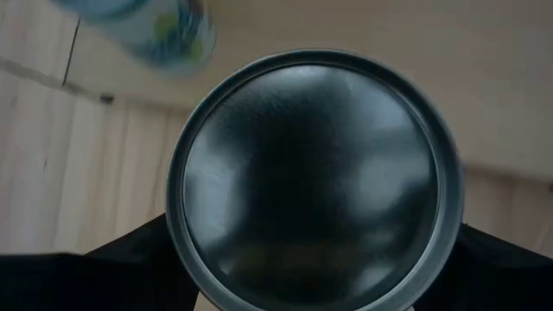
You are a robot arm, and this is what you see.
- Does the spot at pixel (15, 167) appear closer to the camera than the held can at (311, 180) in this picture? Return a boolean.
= False
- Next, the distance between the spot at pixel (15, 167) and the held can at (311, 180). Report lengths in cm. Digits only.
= 33.4
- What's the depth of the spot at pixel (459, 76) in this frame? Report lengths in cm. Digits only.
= 20.2
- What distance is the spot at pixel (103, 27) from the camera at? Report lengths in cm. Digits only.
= 14.6
